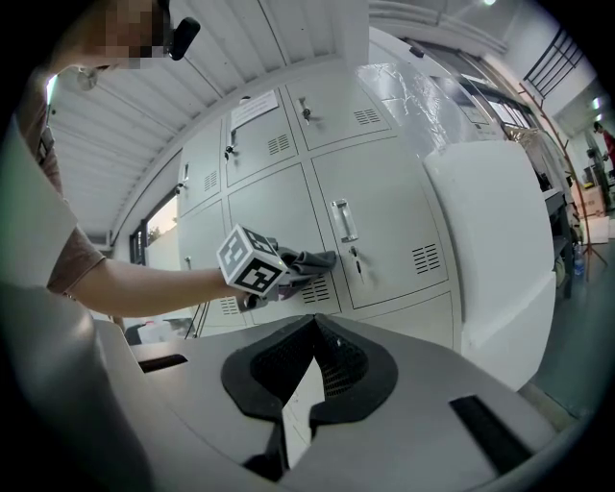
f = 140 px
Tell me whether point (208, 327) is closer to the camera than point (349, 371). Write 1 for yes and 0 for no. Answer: 0
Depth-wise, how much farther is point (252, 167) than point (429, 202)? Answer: 11.4cm
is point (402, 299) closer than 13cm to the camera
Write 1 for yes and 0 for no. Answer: 0
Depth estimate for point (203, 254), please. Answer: 44.0cm
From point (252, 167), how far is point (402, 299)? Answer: 56.7cm
